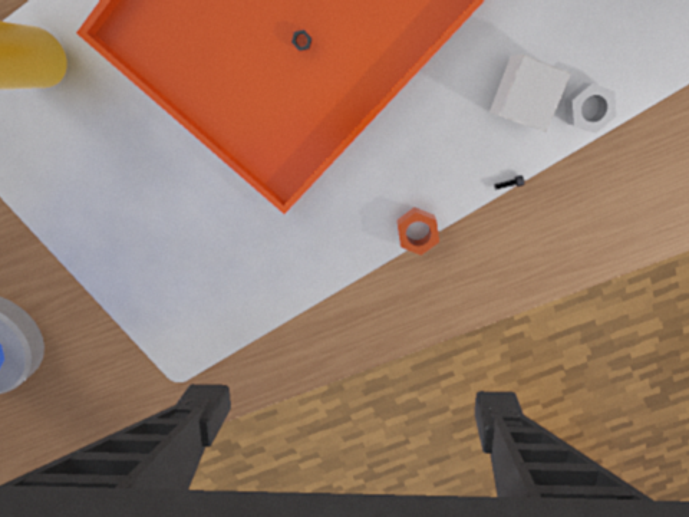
Which way to the bolt from the tool tip, left or right?
Answer: Right.
What lateral and vertical jog brings the TCP onto the line toward the nut near <602, 114>?
Answer: 16.6cm to the right / 5.6cm up.
In gripper terms, how much left/right and up/down until the tool tip points at the nut near <294, 40>?
Answer: 6.4cm to the left / 10.7cm up.
Which way should I jog the tool to line it up with the block, left or right?
Answer: Right.
How far from the camera would you say the nut near <424, 241> is?
Answer: 41.6cm.
